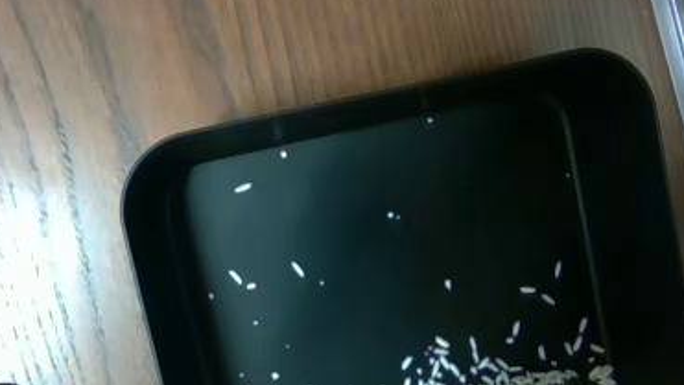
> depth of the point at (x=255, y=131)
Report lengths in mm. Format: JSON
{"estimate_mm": 210}
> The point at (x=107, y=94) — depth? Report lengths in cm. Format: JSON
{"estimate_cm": 22.7}
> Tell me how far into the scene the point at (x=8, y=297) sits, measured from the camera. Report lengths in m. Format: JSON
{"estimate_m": 0.223}
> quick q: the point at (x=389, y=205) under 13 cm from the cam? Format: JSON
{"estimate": false}
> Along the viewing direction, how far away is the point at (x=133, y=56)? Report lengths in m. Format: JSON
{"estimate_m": 0.228}
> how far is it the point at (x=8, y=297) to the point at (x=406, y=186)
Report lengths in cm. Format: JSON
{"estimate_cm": 16.4}
